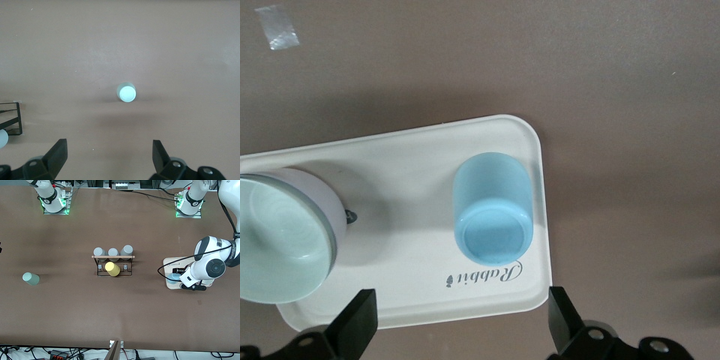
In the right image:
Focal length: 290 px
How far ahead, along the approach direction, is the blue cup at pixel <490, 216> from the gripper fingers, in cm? roughly 3.4 cm
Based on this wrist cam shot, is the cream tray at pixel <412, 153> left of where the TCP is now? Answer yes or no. yes
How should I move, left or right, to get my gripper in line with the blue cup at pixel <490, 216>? right
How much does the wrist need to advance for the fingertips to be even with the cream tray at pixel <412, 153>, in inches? roughly 4.5 in
